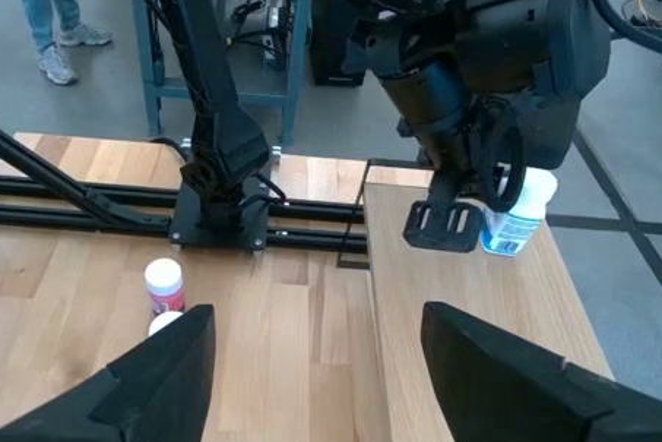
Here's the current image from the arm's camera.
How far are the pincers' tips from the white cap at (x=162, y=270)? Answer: Roughly 16.5 in.
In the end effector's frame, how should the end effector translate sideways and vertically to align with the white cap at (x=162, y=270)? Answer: 5.4 in to the left, then 5.8 in down.
